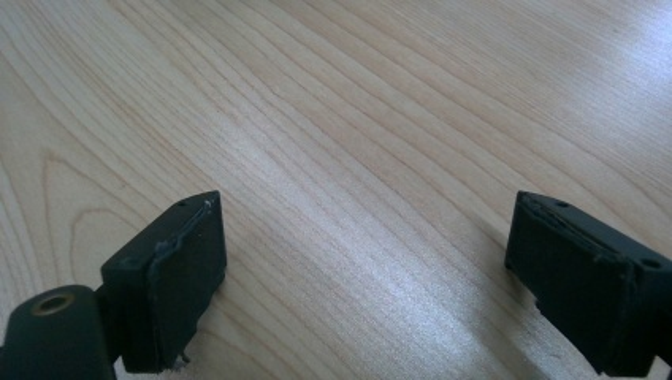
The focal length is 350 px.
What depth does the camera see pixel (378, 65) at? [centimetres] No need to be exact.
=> The camera is 14 centimetres from pixel (378, 65).
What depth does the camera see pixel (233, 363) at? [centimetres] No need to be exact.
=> The camera is 9 centimetres from pixel (233, 363).
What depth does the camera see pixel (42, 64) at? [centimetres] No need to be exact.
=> The camera is 14 centimetres from pixel (42, 64).
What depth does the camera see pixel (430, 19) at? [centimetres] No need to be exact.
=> The camera is 15 centimetres from pixel (430, 19).
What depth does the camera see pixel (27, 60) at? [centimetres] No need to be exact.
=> The camera is 14 centimetres from pixel (27, 60).
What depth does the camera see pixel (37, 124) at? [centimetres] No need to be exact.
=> The camera is 13 centimetres from pixel (37, 124).
